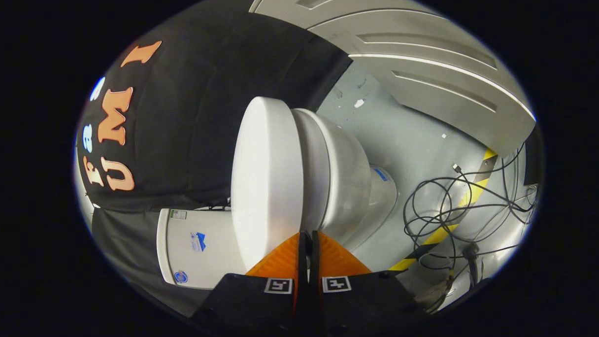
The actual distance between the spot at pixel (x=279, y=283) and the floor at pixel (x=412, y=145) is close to 57.0 centimeters.
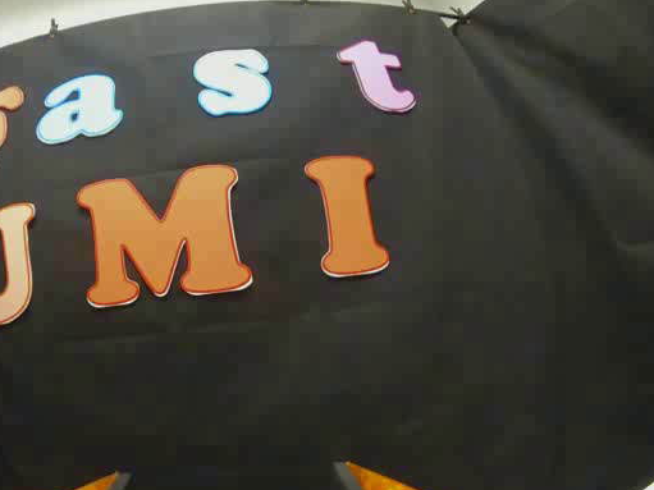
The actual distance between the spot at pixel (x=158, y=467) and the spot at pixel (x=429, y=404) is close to 70.1 centimeters.
